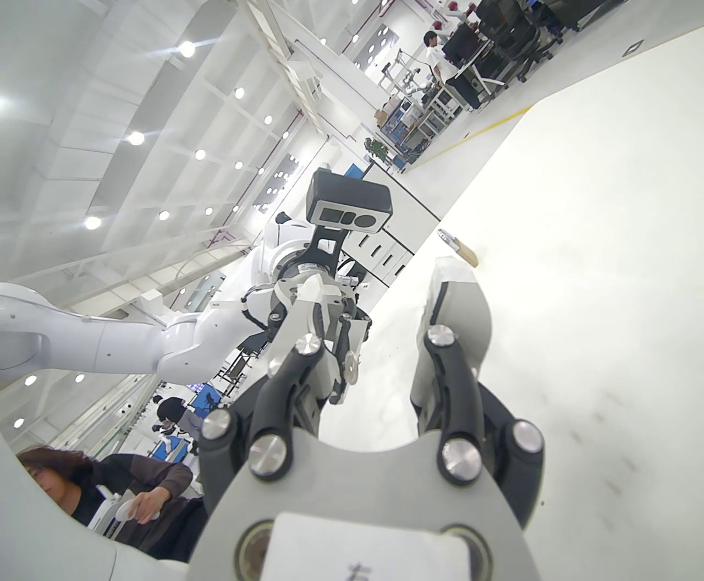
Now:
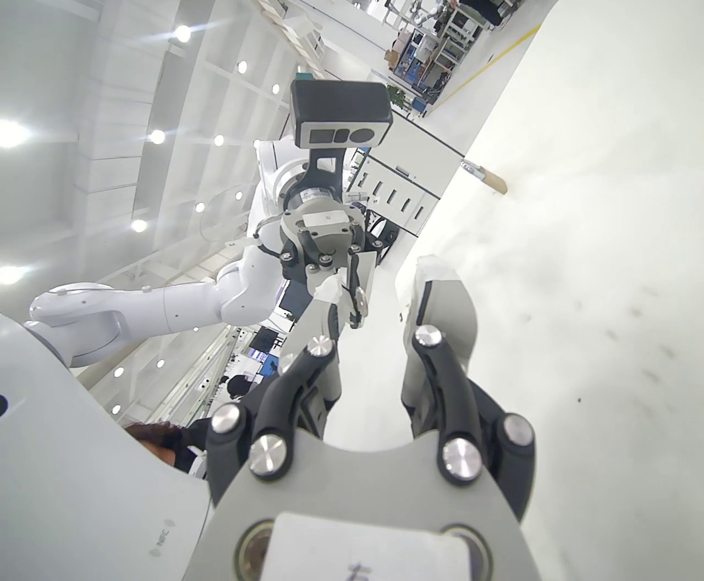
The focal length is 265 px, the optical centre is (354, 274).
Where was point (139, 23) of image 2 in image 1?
[145, 28]
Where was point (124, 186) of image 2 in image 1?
[87, 180]
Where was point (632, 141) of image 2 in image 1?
[602, 245]
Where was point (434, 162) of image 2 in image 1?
[406, 216]
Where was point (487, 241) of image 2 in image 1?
hidden
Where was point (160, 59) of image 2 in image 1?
[158, 66]
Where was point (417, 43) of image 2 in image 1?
[405, 109]
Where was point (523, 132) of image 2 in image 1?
[496, 213]
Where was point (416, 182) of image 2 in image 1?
[388, 231]
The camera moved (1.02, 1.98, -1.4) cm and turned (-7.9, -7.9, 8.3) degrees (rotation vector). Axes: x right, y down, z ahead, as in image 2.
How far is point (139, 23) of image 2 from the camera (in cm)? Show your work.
Same point in image 1: (145, 28)
Lens distortion: too large to triangulate
Depth by eye ≈ 241.4 cm
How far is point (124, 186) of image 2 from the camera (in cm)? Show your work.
Same point in image 1: (87, 180)
Lens distortion: too large to triangulate
Depth by eye ≈ 329.6 cm
